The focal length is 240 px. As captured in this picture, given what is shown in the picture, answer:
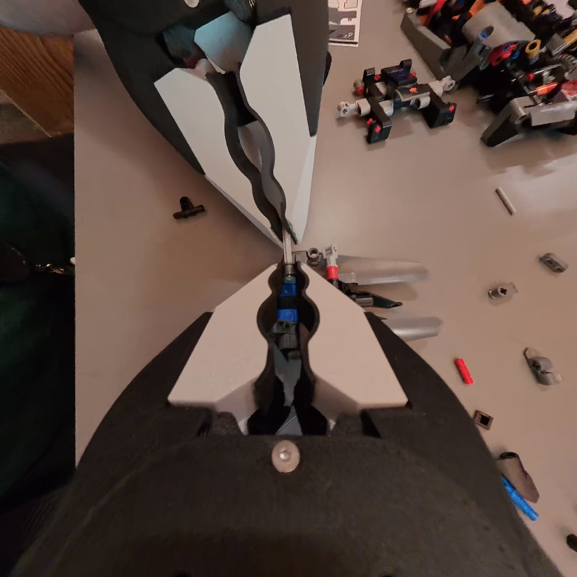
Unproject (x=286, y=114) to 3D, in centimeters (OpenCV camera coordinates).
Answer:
(-0.1, -7.9, 11.0)

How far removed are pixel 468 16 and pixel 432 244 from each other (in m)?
0.211

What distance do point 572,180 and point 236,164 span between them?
0.262 metres

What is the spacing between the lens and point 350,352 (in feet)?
0.256

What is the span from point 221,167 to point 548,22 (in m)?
0.279

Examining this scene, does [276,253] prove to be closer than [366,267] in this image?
No

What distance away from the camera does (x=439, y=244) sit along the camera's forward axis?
7.11 inches

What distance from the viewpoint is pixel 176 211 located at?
0.194 m

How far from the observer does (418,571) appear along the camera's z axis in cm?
3.7

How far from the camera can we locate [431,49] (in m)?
0.221

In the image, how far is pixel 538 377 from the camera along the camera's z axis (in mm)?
151

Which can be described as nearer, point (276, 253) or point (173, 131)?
point (173, 131)

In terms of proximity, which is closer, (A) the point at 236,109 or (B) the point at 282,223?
(A) the point at 236,109

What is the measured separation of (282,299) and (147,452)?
95 mm

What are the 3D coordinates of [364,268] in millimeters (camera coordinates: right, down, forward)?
(51, -13, 161)

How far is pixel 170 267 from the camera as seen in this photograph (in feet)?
0.594

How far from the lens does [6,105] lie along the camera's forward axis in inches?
46.06

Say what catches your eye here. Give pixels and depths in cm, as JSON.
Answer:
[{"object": "black T-shaped connector", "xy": [188, 208], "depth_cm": 18.8}]
